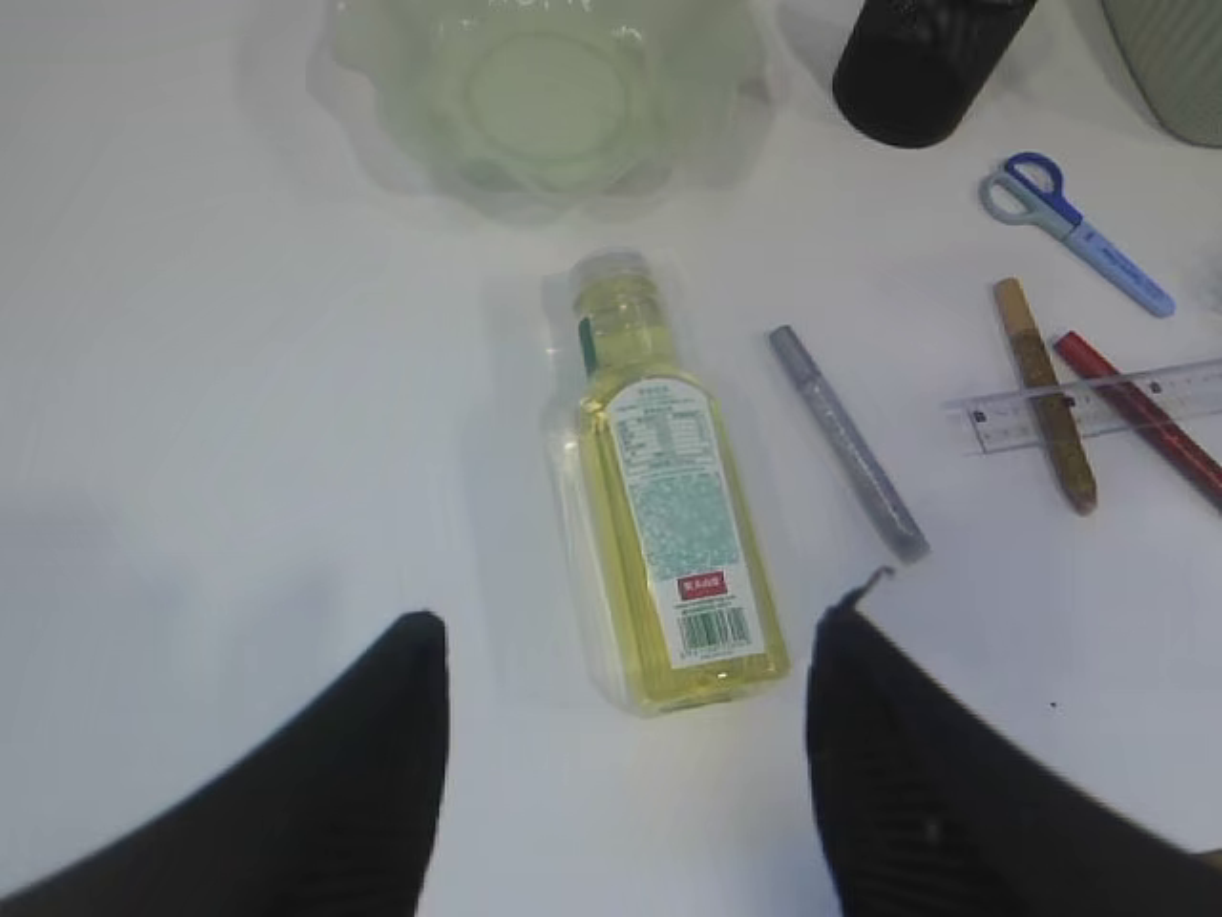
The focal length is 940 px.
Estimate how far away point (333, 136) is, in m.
0.497
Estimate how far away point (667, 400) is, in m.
0.389
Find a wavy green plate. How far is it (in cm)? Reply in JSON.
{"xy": [543, 94], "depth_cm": 52.7}
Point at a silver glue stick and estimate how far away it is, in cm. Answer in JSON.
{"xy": [844, 438], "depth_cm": 45.0}
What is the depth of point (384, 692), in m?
0.095
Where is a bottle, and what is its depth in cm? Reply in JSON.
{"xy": [659, 509], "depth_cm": 36.9}
